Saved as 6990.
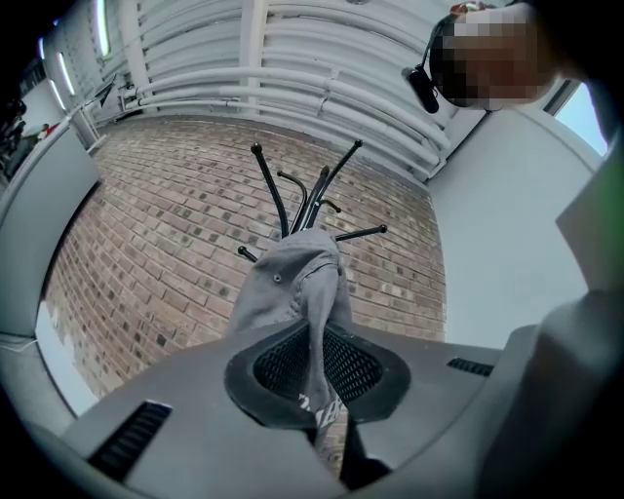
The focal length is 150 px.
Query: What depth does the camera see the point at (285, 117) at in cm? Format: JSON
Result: {"result_cm": 99.5}
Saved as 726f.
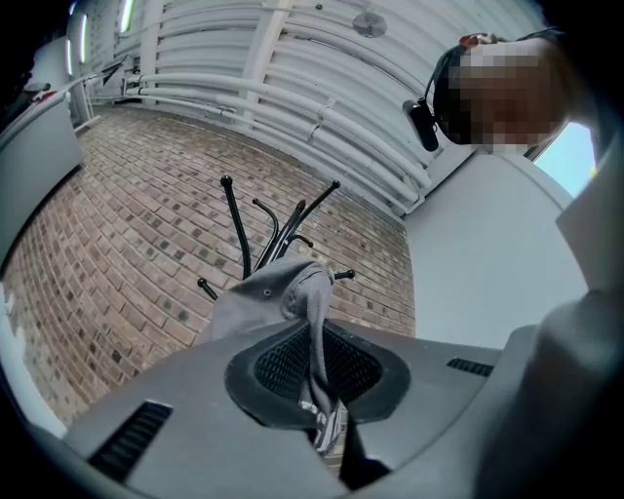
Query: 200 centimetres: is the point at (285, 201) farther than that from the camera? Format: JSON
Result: {"result": false}
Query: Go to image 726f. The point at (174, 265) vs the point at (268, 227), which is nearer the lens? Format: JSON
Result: {"result": "point at (174, 265)"}
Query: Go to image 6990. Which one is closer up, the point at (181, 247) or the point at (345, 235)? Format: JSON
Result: {"result": "point at (345, 235)"}
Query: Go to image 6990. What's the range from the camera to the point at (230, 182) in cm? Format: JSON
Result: {"result_cm": 69.2}
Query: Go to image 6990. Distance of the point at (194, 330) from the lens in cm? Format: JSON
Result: {"result_cm": 40.8}
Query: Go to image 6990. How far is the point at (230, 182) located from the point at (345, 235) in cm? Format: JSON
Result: {"result_cm": 70.1}
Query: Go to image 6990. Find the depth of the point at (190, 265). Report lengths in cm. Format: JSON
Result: {"result_cm": 49.2}
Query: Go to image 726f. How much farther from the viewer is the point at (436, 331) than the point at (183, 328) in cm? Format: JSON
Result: {"result_cm": 27.9}
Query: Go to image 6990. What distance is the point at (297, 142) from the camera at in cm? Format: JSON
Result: {"result_cm": 97.6}
